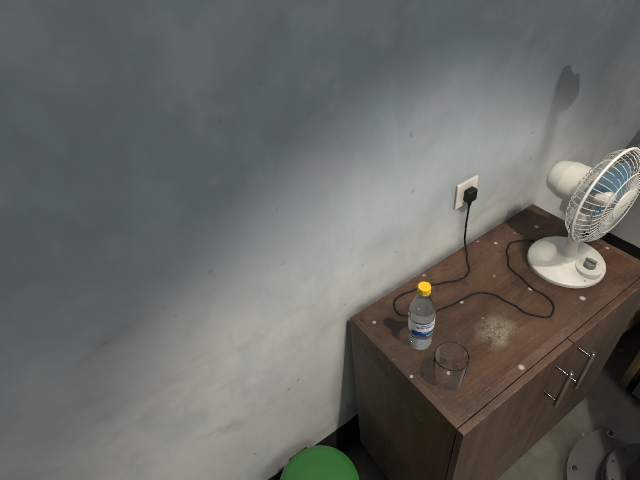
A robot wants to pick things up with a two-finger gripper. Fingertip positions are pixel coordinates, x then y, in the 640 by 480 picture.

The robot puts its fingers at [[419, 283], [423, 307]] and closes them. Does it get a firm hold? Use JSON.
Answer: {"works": true}

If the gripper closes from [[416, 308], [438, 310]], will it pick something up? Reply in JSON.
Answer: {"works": false, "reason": "misses"}

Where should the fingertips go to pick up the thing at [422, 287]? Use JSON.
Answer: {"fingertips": [[412, 294], [434, 296]]}

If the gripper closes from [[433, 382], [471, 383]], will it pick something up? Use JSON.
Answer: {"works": false, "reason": "slips"}

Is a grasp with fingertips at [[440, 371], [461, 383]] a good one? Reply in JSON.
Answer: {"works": false, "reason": "finger_hits_object"}

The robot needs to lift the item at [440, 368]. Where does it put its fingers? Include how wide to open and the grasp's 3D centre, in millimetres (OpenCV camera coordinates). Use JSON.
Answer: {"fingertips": [[430, 369], [466, 379]], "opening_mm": 83, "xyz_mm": [299, 313, 1035]}

